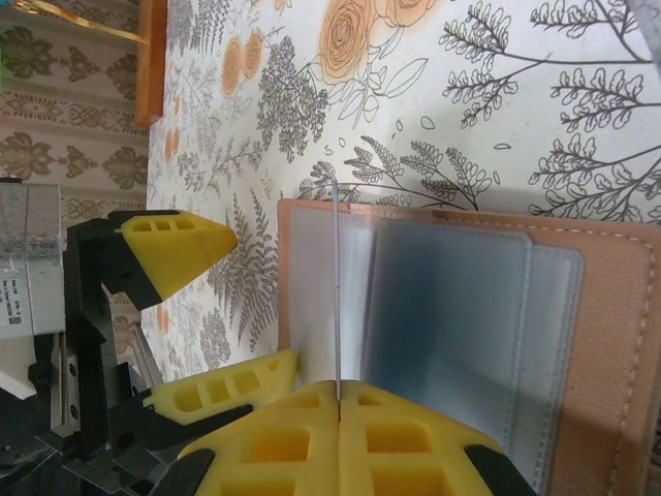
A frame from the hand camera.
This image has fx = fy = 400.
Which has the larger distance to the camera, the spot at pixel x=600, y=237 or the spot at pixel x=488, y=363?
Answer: The spot at pixel x=488, y=363
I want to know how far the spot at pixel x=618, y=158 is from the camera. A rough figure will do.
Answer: 8 cm
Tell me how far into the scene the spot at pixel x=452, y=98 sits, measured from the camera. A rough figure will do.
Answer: 12 cm
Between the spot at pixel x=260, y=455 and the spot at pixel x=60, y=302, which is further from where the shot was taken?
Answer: The spot at pixel x=60, y=302
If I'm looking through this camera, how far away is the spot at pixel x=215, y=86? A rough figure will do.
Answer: 32 cm
